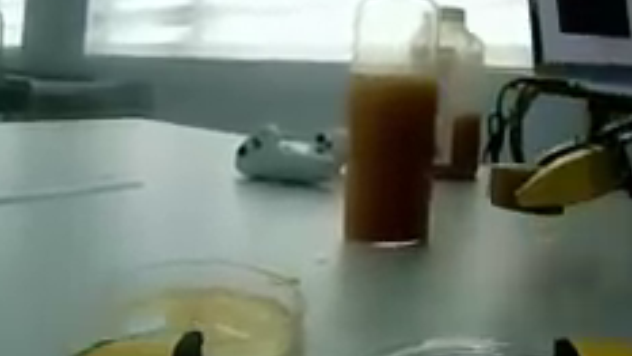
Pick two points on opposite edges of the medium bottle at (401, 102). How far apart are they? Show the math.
True size ≈ 6.3 cm
Opposite edges: (348, 101), (435, 104)
Size in pixels = √((435 − 348)² + (104 − 101)²) = 87 px
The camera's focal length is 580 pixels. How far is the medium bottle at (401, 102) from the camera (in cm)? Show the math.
Depth = focal length × true size ÷ size in pixels = 580 × 6.3 ÷ 87 = 42.0 cm
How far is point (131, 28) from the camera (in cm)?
197.7
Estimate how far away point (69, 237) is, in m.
0.380
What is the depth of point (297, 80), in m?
1.567
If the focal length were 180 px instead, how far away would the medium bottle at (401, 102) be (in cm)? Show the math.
Depth = focal length × true size ÷ size in pixels = 180 × 6.3 ÷ 87 = 13.0 cm
